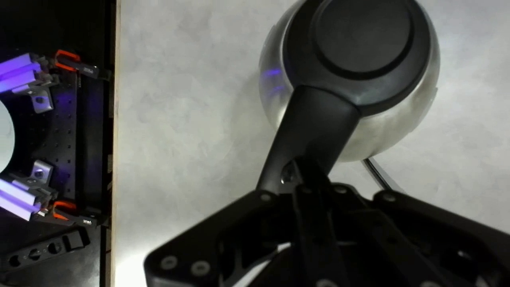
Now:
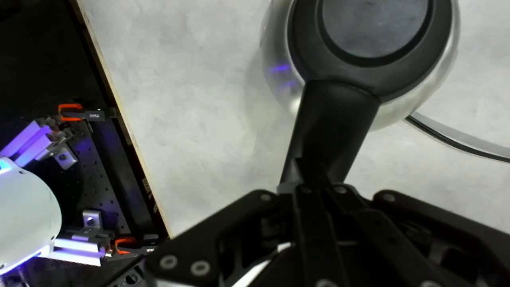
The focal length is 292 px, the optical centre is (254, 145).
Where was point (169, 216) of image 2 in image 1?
[119, 194]
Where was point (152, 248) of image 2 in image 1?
[89, 220]
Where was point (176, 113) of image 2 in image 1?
[167, 96]
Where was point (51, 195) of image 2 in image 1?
[12, 132]
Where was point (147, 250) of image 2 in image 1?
[84, 221]
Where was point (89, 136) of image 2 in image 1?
[75, 89]
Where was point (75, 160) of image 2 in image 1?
[50, 107]
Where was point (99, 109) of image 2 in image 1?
[95, 66]
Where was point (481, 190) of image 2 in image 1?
hidden
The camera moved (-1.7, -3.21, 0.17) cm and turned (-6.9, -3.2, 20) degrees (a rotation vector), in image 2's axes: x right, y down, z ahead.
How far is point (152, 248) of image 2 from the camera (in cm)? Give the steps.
Match in image 1: (89, 220)
Lens distortion: small
Without the rotation = (89, 220) rotated by (6.9, 3.2, -20) degrees = (142, 228)
Shift in y = 228 - 248 = -20 px
Pixels from centre = 228 - 145 = 83 px
Depth = (focal length · move down - pixels from centre · move ahead) / shift = (292 · (-3.21) - 83 · 0.17) / (-20) = (-937.32 - 14.11) / (-20) = -951.43 / (-20) = 47.6 cm
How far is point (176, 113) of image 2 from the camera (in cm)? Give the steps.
Match in image 1: (167, 96)
Lens distortion: small
Without the rotation = (167, 96) rotated by (6.9, 3.2, -20) degrees = (165, 91)
Shift in y = 91 - 113 = -22 px
Pixels from centre = 91 - 145 = -54 px
Depth = (focal length · move down - pixels from centre · move ahead) / shift = (292 · (-3.21) - (-54) · 0.17) / (-22) = (-937.32 - (-9.18)) / (-22) = -928.14 / (-22) = 42.2 cm
